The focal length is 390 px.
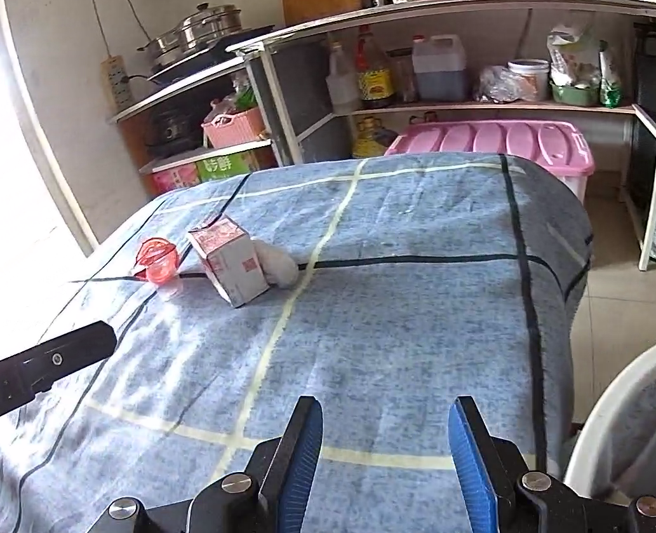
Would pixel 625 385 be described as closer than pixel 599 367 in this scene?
Yes

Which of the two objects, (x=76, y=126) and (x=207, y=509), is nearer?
(x=207, y=509)

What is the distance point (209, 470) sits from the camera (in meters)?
0.186

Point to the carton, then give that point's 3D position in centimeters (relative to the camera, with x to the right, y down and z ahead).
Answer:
[230, 263], at (-7.3, -0.3, 28.6)

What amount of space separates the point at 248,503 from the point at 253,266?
0.771 ft

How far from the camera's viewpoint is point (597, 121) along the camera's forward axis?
972 millimetres

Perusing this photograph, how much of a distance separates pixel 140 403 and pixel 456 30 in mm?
1295

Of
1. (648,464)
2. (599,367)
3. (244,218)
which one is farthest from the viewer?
(599,367)

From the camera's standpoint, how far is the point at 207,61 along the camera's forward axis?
3.413 ft

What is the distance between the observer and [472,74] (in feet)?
3.579

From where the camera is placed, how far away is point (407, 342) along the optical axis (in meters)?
0.217

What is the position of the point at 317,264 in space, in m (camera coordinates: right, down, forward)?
(-0.009, -0.002, 0.314)

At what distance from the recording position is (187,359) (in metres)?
0.267

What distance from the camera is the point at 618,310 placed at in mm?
768

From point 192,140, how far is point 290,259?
4.023 feet

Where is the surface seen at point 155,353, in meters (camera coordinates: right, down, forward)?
(-0.139, 0.065, 0.285)

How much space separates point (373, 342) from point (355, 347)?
0.43 inches

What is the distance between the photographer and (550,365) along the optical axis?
0.583 ft
